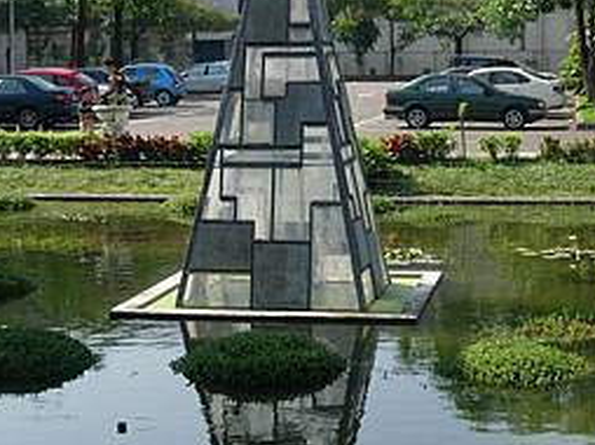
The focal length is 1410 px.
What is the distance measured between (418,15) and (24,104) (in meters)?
35.1

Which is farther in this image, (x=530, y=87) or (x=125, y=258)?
(x=530, y=87)

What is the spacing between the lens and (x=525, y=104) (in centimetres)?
3427

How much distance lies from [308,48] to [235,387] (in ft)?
12.6

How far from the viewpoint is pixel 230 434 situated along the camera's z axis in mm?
10090

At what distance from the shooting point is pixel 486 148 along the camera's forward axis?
2650 centimetres

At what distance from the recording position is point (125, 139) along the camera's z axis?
27.3m

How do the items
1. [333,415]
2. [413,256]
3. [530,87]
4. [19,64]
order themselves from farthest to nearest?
[19,64]
[530,87]
[413,256]
[333,415]

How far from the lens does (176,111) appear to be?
4365cm

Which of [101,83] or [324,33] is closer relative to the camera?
[324,33]

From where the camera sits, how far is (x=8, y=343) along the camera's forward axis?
40.2ft

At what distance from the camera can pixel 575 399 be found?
10.8 meters

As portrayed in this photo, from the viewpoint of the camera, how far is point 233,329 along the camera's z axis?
13.6 metres

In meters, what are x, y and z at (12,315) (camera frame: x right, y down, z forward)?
(-2.93, 0.94, 14.83)

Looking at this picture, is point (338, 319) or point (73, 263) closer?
point (338, 319)

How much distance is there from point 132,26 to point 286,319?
5403cm

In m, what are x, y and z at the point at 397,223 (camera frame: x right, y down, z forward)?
(1.53, 0.02, 21.63)

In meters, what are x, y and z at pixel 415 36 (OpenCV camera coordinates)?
(5.85, -9.22, 69.13)

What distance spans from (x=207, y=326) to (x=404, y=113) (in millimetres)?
21956

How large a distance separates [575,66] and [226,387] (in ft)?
128

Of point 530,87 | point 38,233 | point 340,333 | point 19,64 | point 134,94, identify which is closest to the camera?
point 340,333

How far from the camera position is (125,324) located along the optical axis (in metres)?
14.1

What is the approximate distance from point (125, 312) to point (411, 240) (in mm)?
6540
